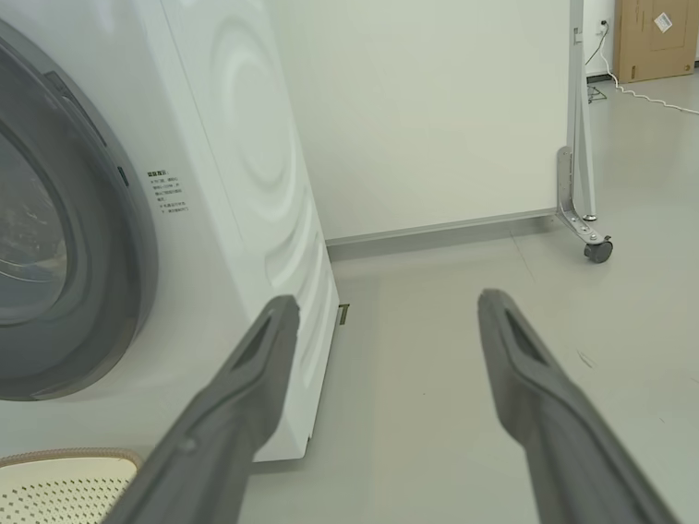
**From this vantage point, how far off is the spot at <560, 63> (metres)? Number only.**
0.979

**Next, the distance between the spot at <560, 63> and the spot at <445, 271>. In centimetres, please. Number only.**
55.1

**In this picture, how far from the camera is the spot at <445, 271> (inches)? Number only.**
43.8

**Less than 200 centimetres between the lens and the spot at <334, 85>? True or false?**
true

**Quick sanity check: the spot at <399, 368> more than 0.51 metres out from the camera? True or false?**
true

